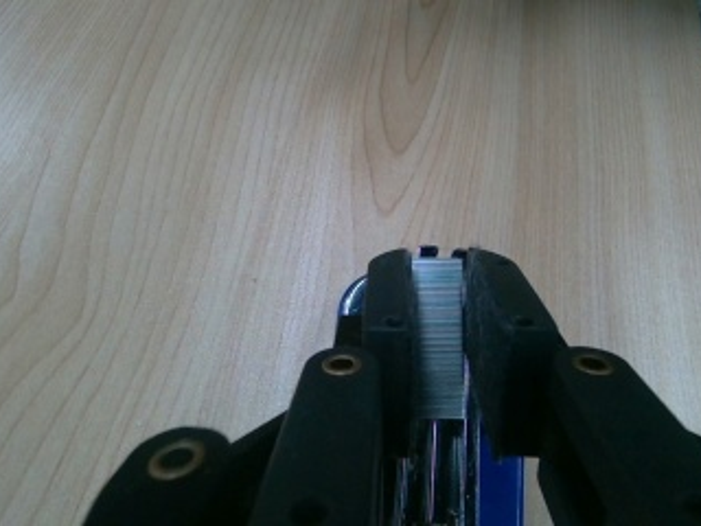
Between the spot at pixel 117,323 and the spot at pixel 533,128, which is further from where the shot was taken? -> the spot at pixel 533,128
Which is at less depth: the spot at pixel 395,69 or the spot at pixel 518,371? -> the spot at pixel 518,371
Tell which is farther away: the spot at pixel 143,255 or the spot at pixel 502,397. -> the spot at pixel 143,255
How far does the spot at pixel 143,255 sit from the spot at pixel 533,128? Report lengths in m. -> about 0.155 meters
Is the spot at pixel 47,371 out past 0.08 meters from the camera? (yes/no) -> yes
